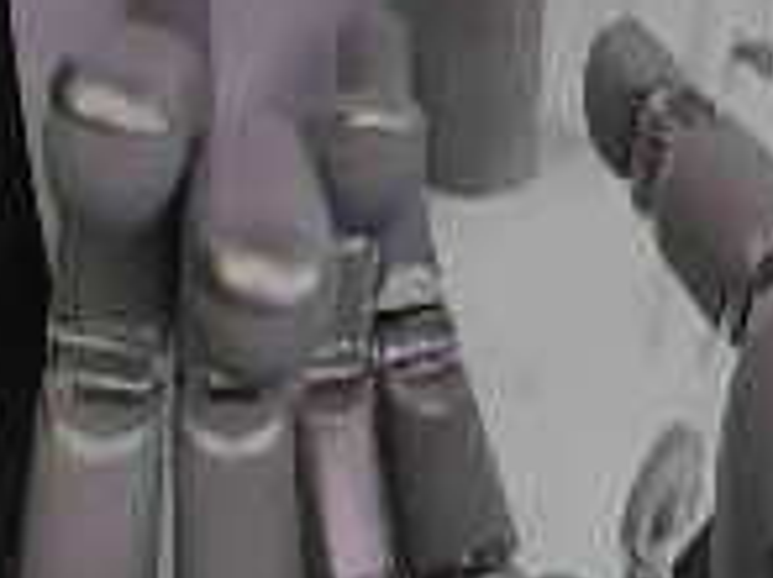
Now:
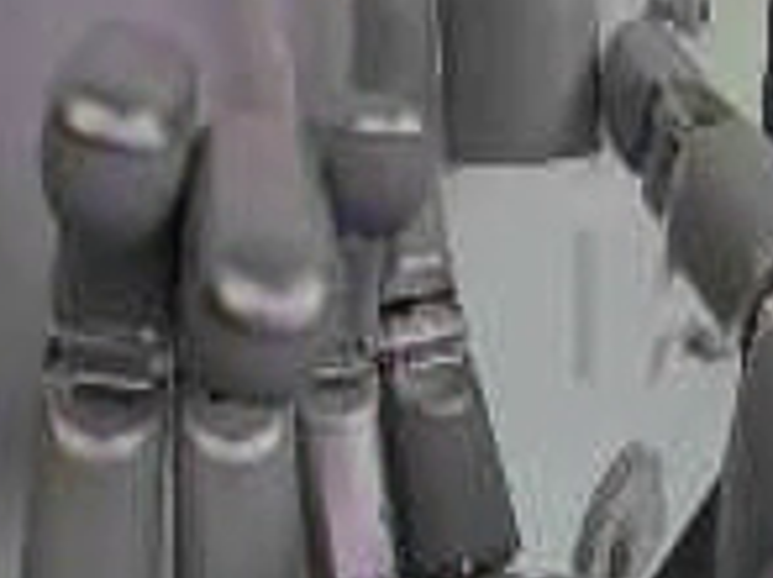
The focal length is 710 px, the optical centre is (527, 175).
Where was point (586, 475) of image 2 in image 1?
[640, 439]
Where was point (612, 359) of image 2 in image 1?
[671, 341]
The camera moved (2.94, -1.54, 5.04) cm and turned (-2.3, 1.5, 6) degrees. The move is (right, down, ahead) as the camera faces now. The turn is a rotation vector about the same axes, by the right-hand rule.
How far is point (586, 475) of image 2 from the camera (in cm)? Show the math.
In image 1: (640, 439)
Lens distortion: too large to triangulate
Depth ≈ 26.5 cm
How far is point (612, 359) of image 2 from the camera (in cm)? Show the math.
In image 1: (671, 341)
Lens distortion: too large to triangulate
Depth ≈ 26.0 cm
